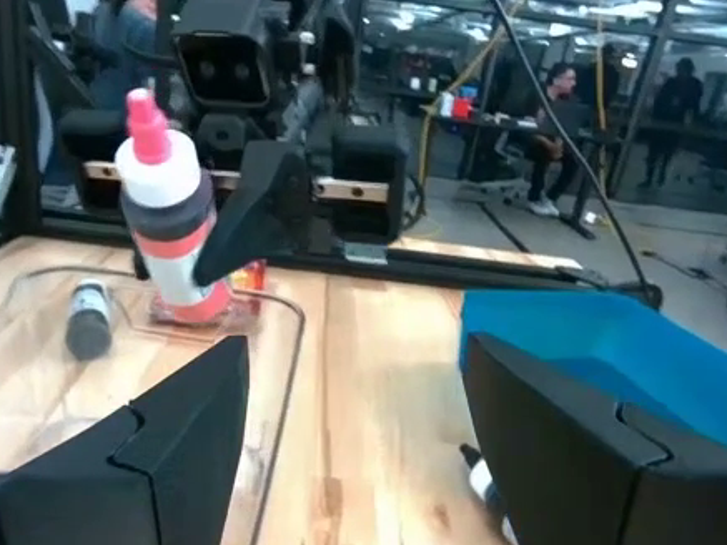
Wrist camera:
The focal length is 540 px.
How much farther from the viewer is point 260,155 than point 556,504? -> 17.7 centimetres.
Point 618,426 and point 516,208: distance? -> 482.8 centimetres.
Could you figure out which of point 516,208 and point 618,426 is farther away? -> Point 516,208.
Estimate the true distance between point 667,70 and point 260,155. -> 498.7 centimetres.
